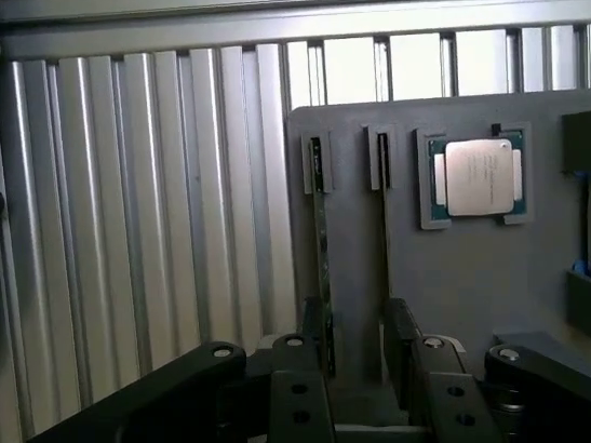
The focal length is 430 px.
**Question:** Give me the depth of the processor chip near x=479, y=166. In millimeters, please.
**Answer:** Looks like 236 millimeters.

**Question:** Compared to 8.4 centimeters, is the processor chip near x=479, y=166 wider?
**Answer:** no

